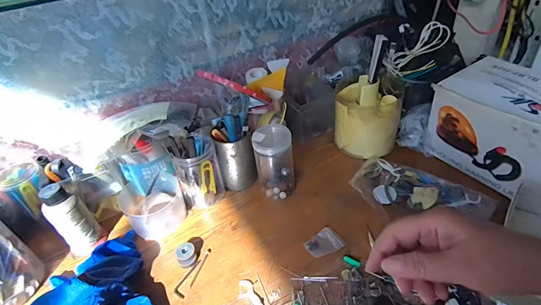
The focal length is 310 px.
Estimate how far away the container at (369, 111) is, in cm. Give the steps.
Edge pixels: (366, 74), (366, 159)
True size: about 16.7 cm
Size in pixels = 159 - 74 = 85 px
Depth = focal length * true size / size in pixels = 310 * 16.7 / 85 = 60.9 cm
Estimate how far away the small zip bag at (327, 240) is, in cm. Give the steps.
Edge pixels: (311, 255), (338, 234)
True size: about 5.2 cm
Size in pixels = sqrt((338 - 311)^2 + (255 - 234)^2) = 34 px
Depth = focal length * true size / size in pixels = 310 * 5.2 / 34 = 47.4 cm
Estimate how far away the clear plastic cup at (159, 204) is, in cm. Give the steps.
Edge pixels: (121, 210), (181, 189)
True size: about 11.0 cm
Size in pixels = sqrt((181 - 121)^2 + (210 - 189)^2) = 64 px
Depth = focal length * true size / size in pixels = 310 * 11.0 / 64 = 53.3 cm
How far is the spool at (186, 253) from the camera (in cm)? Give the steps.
Edge pixels: (186, 242), (186, 267)
True size: about 3.9 cm
Size in pixels = 267 - 242 = 25 px
Depth = focal length * true size / size in pixels = 310 * 3.9 / 25 = 48.4 cm
